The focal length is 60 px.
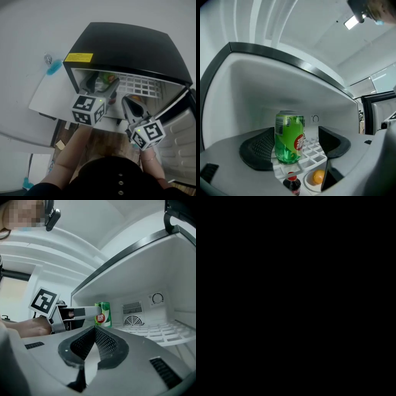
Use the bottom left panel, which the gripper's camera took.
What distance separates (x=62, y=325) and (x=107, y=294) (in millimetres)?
192

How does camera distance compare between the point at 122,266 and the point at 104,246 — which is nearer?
the point at 122,266

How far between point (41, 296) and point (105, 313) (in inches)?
7.63

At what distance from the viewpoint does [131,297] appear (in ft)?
0.835

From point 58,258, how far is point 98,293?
108.7cm

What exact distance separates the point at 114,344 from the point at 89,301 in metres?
0.250

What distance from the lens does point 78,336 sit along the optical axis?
0.067 metres

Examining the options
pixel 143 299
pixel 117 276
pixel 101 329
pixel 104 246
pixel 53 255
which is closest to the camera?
pixel 101 329

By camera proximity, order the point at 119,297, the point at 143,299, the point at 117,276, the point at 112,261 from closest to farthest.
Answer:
the point at 112,261
the point at 117,276
the point at 143,299
the point at 119,297

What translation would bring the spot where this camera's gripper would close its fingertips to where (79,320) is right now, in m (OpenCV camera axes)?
(-0.044, 0.017, 0.060)

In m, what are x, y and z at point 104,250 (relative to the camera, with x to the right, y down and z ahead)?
(0.151, -1.020, 1.019)

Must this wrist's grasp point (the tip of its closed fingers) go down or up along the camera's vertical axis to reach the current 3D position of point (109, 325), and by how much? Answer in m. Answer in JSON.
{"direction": "down", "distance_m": 0.041}

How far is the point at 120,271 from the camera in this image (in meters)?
0.114

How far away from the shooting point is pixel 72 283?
3.067 ft

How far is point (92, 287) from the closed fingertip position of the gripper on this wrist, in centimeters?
11.3

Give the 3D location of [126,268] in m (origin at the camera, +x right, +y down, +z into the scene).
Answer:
(0.059, -0.060, 0.104)

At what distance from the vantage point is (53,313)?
0.103m

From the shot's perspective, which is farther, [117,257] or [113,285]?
[113,285]

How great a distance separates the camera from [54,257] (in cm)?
70.8

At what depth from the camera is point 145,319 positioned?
0.645 ft

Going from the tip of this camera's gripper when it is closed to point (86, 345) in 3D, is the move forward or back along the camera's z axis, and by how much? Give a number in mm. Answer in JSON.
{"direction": "back", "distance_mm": 30}

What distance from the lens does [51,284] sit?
695 mm

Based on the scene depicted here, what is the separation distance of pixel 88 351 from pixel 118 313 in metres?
0.251

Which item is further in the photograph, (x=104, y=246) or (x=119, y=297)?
(x=104, y=246)

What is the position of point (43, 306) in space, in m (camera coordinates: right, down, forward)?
(-0.120, 0.019, 0.096)

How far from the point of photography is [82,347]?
0.067 metres

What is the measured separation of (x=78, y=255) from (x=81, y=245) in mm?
173
